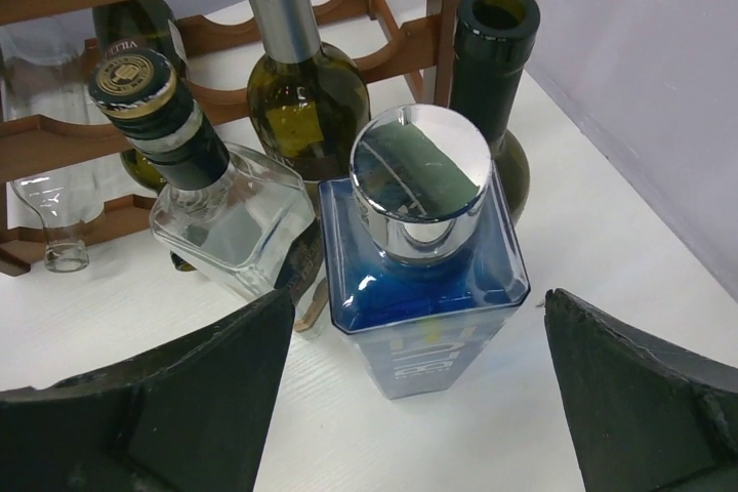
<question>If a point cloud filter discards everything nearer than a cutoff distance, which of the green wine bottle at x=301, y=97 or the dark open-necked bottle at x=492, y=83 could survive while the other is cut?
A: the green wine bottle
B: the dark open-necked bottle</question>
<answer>A</answer>
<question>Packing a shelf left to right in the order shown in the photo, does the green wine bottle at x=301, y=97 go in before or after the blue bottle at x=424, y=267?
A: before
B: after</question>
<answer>A</answer>
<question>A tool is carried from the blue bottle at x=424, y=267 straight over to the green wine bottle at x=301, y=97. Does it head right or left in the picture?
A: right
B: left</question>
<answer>B</answer>
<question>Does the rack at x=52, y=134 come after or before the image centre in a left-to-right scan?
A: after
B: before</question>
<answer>B</answer>
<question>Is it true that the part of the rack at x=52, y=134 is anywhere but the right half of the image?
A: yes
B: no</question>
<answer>A</answer>
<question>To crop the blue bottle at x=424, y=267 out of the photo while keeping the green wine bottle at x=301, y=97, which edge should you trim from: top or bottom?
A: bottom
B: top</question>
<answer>A</answer>
